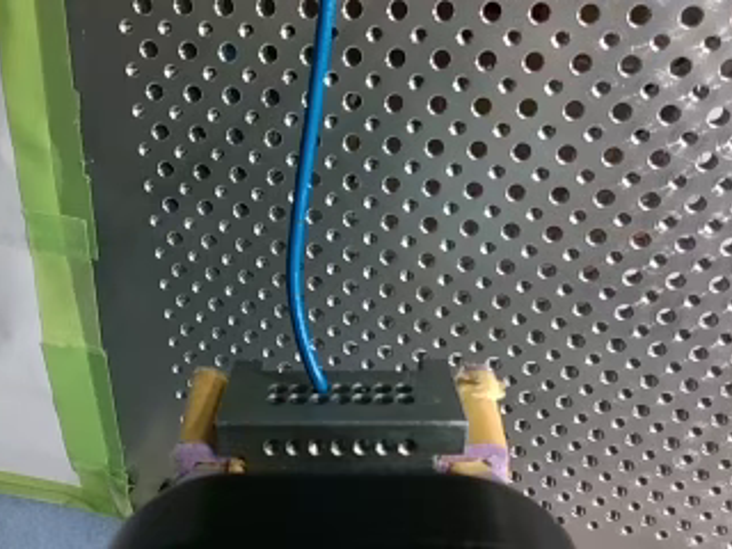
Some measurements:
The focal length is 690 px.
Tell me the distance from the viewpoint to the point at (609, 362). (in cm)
37.1 cm

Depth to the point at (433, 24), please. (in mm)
303 mm

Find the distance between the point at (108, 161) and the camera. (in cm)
36.0 cm

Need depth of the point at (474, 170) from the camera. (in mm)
332 mm

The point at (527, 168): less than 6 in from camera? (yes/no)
no

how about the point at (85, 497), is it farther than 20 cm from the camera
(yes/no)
yes

